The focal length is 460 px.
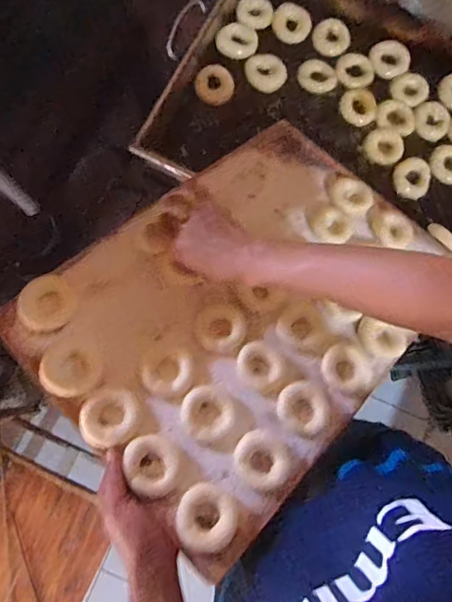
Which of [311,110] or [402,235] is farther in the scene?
[311,110]

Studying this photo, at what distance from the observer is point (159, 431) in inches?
23.04

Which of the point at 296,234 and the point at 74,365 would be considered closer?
the point at 74,365

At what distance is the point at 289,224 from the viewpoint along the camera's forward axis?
74.1 centimetres

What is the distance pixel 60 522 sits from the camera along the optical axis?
870 mm

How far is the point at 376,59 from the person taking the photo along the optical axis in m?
0.890

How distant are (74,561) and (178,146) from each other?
76.8 centimetres

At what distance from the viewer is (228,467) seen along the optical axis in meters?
0.575

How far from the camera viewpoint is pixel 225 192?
0.743 m

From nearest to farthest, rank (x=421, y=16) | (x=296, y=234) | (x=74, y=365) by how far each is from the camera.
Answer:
1. (x=74, y=365)
2. (x=296, y=234)
3. (x=421, y=16)

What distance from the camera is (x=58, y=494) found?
0.873 metres

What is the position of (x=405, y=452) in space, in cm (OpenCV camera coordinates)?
(22.8, 19.2, 61.0)

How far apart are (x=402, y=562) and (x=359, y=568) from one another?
1.74 inches

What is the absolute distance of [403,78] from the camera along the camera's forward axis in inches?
33.97

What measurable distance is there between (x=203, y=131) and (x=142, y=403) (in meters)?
0.519

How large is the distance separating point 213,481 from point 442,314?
1.052 ft

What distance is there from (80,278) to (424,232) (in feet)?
1.793

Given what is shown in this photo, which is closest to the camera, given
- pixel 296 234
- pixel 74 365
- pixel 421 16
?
pixel 74 365

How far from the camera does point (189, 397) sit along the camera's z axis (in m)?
0.584

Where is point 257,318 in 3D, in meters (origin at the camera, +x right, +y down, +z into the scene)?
(0.044, 0.024, 0.662)

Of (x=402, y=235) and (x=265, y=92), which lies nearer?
(x=402, y=235)

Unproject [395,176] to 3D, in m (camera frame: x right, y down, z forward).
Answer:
(0.316, -0.234, 0.857)

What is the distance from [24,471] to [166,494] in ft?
1.499
